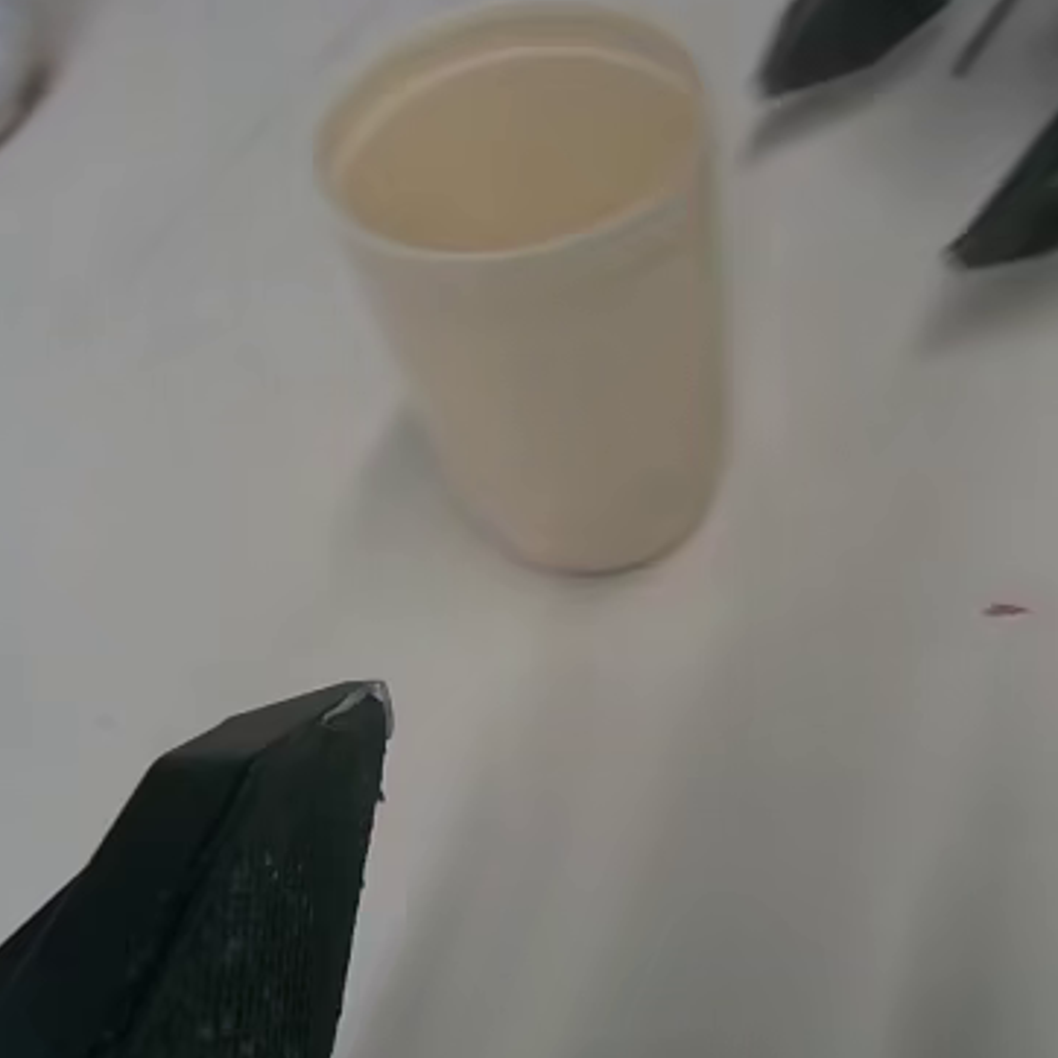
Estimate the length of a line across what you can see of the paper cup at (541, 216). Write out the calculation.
Actual size ≈ 9.9 cm
Edge pixels: (466, 16), (668, 552)
Size in the image = √((668 − 466)² + (552 − 16)²) = 573 px
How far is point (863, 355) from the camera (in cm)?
23.9
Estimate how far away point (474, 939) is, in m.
0.18
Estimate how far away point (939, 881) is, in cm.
18.2
